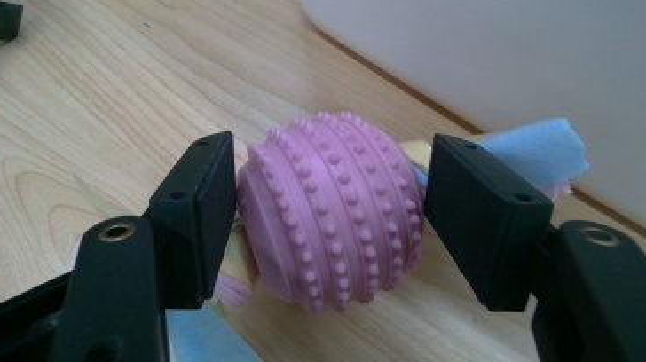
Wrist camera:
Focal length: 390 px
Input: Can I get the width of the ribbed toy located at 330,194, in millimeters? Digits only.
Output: 47
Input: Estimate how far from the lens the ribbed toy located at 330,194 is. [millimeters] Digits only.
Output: 93
